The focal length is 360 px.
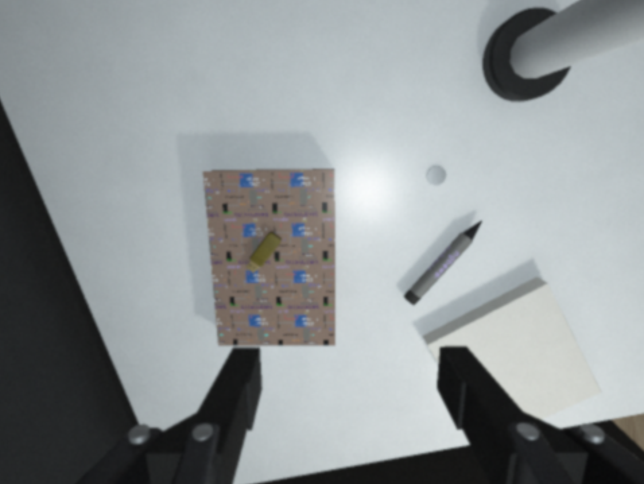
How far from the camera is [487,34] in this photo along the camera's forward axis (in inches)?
15.84

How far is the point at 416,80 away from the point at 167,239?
35.8cm

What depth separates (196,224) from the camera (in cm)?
45.7

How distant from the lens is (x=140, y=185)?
44.7 centimetres

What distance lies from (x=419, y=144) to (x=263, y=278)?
0.245m

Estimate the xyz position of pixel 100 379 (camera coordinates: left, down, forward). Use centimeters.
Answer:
(32.6, 20.2, 52.7)

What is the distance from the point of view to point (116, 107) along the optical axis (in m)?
0.426

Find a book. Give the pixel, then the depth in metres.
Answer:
(293, 270), 0.435 metres

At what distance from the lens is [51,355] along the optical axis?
457mm

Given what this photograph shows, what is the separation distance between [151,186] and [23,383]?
0.269 metres

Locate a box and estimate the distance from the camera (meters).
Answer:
(524, 348), 0.463 meters

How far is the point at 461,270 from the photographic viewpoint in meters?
0.466

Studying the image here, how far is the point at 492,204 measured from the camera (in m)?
0.446

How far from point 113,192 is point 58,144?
8.3cm

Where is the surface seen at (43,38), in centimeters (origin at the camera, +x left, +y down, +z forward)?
(31.6, -23.1, 41.0)

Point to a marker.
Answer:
[442, 264]

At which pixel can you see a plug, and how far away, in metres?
(263, 251), 0.420 metres

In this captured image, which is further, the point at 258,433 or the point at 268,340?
the point at 258,433

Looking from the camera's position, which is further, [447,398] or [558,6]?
[558,6]

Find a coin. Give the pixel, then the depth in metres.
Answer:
[437,175], 0.437 metres

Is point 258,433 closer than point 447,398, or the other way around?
point 447,398

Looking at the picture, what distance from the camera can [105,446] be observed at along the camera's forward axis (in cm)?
50.7
